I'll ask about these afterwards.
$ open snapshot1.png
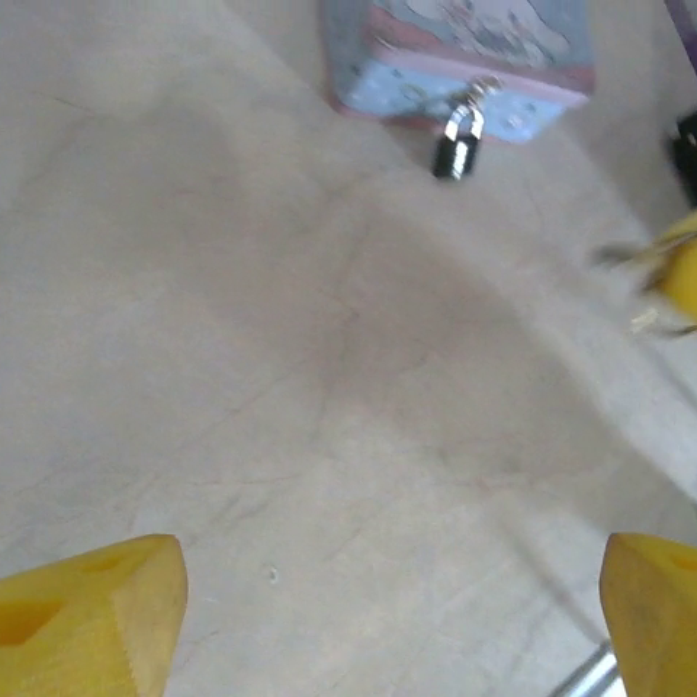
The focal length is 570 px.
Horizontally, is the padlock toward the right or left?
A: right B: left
A
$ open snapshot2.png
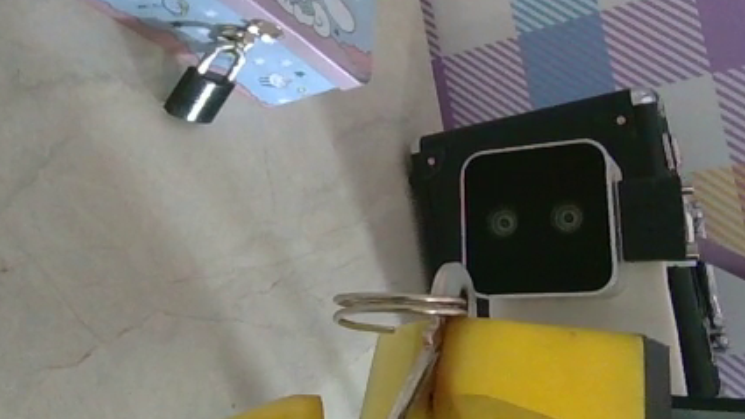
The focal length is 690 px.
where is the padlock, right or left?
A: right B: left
B
